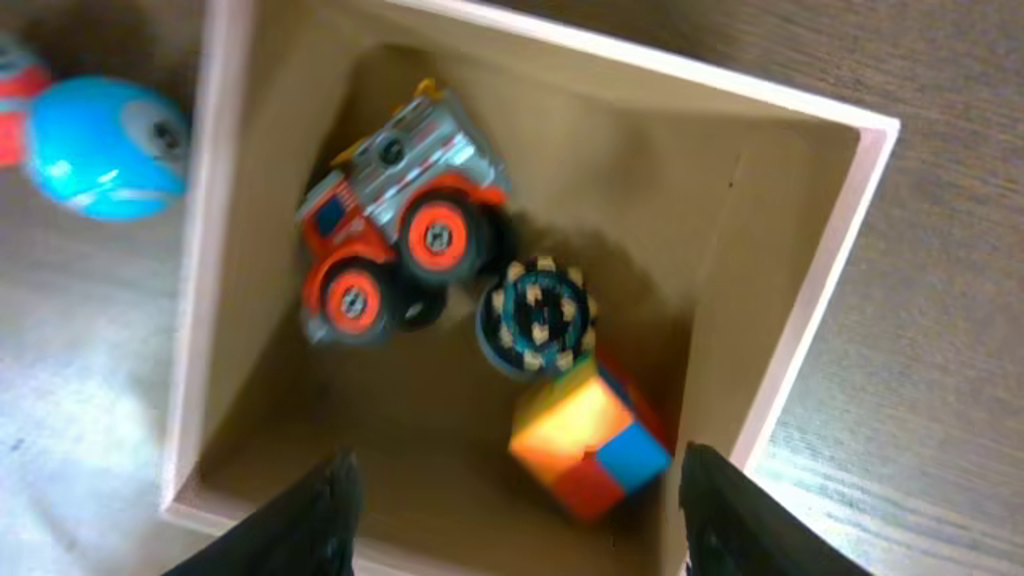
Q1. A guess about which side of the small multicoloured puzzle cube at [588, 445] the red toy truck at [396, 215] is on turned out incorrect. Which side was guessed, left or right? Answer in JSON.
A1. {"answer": "right"}

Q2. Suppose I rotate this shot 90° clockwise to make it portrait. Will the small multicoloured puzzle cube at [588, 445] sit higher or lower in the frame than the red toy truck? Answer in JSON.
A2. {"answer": "lower"}

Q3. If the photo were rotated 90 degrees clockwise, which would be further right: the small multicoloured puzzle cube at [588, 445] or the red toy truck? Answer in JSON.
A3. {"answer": "the red toy truck"}

